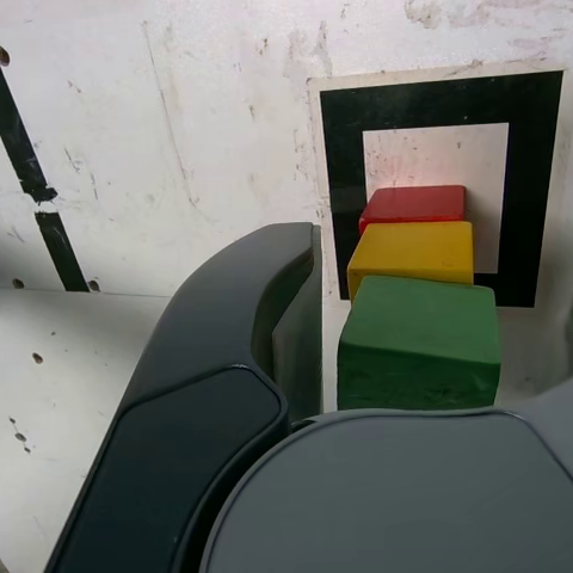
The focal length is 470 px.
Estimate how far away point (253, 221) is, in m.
0.245
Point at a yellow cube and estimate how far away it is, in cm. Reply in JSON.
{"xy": [433, 251], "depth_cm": 15.3}
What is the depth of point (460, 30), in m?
0.179
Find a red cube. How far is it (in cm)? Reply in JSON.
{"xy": [436, 203], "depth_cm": 19.0}
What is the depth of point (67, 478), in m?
0.434
